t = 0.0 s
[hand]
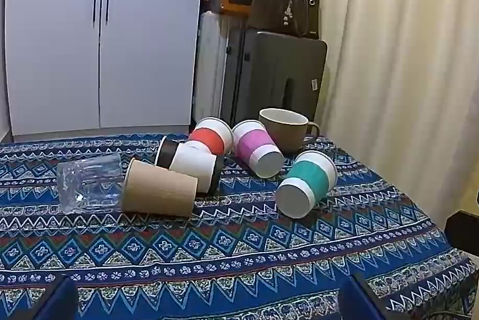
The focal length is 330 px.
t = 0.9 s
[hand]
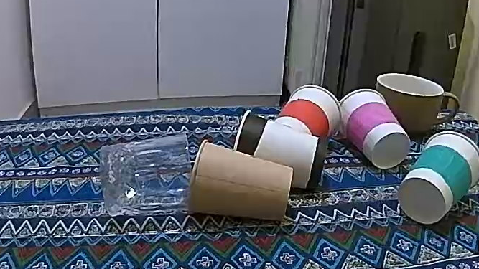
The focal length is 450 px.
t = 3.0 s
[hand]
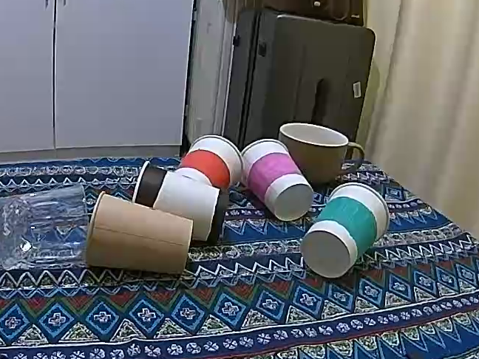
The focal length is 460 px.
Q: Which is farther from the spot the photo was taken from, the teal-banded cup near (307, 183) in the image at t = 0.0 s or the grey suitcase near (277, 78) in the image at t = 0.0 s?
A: The grey suitcase is deeper.
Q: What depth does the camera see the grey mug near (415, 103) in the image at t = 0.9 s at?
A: Approximately 58.8 cm.
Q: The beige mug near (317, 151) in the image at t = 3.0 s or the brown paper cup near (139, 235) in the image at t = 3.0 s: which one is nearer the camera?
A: the brown paper cup
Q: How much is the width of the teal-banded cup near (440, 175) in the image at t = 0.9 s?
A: 6.1 cm
